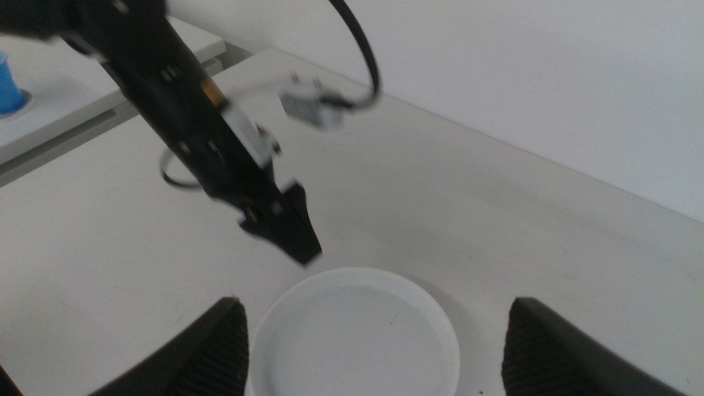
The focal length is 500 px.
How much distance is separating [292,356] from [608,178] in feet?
1.446

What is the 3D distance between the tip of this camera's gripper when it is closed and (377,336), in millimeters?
379

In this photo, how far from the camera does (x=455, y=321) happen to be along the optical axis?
0.495m

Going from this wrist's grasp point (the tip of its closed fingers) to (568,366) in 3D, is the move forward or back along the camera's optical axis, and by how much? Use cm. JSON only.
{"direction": "back", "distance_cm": 3.1}

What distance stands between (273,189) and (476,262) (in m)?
0.265

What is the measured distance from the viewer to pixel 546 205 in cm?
59.9

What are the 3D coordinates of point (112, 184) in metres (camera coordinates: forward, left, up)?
(0.666, 0.319, 0.018)

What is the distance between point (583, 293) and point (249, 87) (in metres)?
0.575

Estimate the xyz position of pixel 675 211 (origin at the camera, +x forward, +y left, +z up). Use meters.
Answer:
(0.589, -0.381, -0.016)

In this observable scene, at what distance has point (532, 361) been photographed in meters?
0.102

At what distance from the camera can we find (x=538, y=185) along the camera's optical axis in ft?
2.040

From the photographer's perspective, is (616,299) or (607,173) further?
(607,173)

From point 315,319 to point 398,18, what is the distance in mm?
435

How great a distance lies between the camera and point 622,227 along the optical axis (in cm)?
57.4

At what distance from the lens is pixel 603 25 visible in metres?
0.535

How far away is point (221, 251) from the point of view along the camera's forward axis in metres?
0.571

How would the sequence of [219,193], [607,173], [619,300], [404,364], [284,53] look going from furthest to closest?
[284,53]
[607,173]
[619,300]
[404,364]
[219,193]

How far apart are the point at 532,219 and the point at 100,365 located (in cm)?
48.2

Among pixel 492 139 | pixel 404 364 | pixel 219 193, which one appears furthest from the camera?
pixel 492 139

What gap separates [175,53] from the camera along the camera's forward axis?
12.98 inches

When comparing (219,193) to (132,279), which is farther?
(132,279)

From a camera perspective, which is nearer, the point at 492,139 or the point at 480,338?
the point at 480,338

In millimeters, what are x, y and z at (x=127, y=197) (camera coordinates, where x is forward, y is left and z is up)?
(646, 291, 1)

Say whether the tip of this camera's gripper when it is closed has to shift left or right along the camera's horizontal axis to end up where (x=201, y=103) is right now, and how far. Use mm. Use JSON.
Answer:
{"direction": "left", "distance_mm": 110}

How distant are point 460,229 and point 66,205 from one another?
1.629 feet

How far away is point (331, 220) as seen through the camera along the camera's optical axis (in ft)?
1.940

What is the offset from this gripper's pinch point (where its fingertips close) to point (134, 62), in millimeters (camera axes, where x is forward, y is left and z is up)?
(195, 143, 117)
